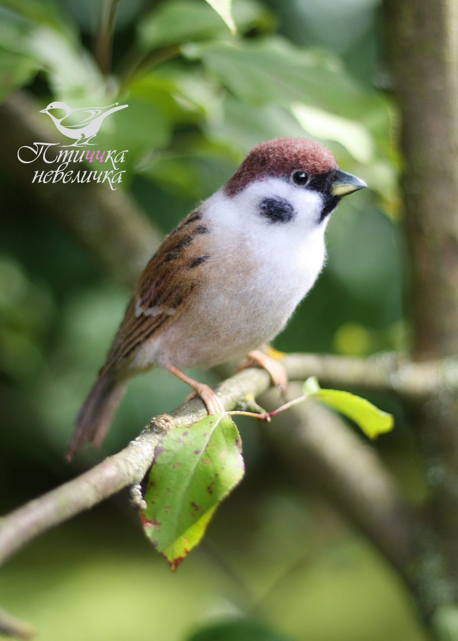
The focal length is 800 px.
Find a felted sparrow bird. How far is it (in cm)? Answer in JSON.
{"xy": [226, 276], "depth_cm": 25.3}
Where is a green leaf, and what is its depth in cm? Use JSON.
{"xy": [281, 75], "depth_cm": 31.0}
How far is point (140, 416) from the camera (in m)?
0.443
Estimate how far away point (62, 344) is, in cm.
46.2
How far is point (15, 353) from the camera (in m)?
0.437
